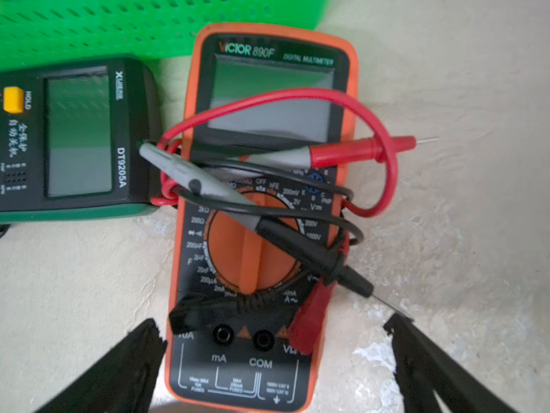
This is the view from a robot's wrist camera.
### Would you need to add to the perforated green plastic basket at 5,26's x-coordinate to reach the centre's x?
yes

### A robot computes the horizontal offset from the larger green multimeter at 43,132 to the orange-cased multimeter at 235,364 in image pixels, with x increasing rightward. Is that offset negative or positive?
positive

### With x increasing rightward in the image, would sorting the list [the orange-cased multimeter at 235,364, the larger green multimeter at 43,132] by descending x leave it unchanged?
yes

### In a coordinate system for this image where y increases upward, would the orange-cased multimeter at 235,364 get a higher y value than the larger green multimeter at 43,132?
no

